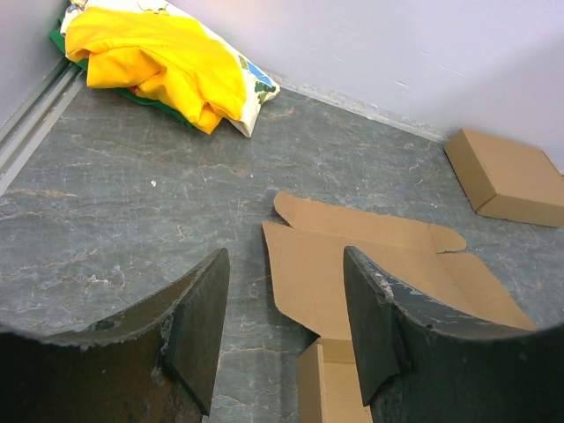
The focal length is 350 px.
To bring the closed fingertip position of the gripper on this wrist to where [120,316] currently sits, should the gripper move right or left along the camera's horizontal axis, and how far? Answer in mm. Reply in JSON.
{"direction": "left", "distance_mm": 38}

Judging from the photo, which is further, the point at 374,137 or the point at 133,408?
the point at 374,137

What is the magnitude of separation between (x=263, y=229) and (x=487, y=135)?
0.59 metres

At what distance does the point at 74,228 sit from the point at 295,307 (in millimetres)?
269

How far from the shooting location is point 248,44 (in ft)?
2.12

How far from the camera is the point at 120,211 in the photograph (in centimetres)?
42.2

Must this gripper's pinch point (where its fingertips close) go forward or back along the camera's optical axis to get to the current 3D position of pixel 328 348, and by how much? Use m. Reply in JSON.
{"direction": "forward", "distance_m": 0.236}

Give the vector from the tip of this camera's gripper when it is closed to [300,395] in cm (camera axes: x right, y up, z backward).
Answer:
(1.6, -17.7, -21.5)

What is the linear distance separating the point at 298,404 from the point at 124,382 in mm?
357

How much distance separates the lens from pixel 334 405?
374 mm

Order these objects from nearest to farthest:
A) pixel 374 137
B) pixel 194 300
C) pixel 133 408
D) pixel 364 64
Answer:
pixel 133 408, pixel 194 300, pixel 364 64, pixel 374 137

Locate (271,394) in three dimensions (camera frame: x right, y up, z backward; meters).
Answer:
(-0.016, -0.193, -0.360)

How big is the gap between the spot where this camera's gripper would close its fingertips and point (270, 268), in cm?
30.5

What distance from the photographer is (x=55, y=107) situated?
1.581 feet

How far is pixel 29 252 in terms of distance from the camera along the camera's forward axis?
359 mm

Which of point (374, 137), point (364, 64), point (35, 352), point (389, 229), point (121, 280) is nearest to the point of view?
point (35, 352)

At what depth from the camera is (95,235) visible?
15.50 inches

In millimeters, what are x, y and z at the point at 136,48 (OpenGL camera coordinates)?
(-200, 214, -451)

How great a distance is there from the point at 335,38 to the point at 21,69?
1.630 ft

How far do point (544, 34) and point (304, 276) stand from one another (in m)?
0.62

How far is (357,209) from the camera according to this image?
569 mm

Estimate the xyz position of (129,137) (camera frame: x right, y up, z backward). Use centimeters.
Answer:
(-22.7, 10.5, -49.4)

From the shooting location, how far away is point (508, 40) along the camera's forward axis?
2.045 ft

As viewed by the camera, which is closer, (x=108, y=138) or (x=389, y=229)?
(x=108, y=138)

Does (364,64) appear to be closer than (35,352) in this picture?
No

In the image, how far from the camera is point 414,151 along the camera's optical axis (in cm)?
73.4

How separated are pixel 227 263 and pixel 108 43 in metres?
0.45
